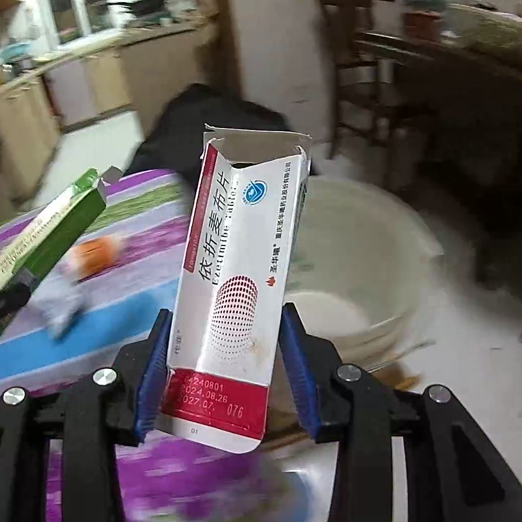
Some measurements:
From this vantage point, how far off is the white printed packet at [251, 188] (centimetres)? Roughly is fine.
Approx. 14 cm
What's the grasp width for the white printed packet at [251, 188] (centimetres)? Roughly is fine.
Approx. 4 cm
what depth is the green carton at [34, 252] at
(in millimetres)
Approx. 179 mm
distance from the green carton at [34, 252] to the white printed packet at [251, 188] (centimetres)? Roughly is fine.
Approx. 15 cm
